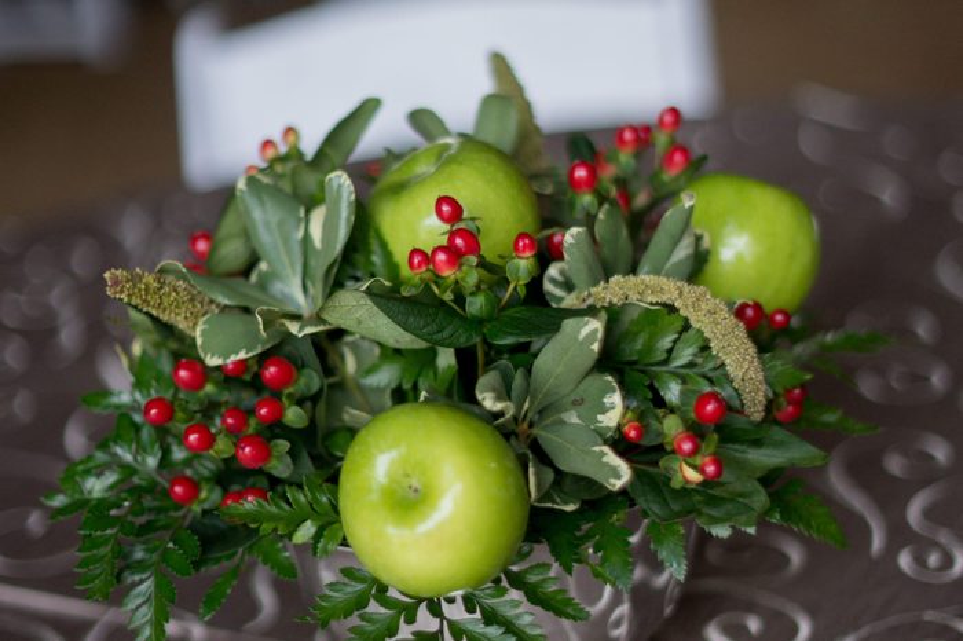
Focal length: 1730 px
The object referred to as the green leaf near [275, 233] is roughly 63 millimeters long.
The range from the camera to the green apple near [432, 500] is 658 millimeters.
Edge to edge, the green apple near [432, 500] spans 76 millimeters.
